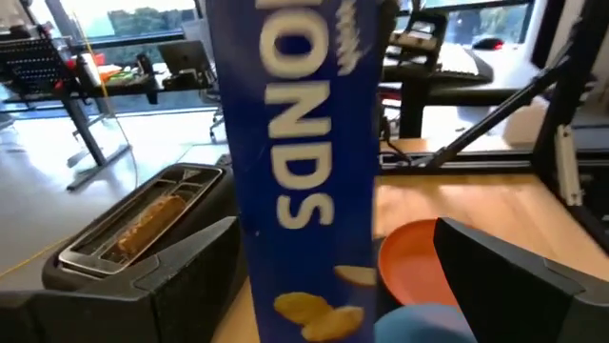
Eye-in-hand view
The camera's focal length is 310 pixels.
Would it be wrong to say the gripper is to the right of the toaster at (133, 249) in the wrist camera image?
no
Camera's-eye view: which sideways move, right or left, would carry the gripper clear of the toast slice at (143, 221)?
right
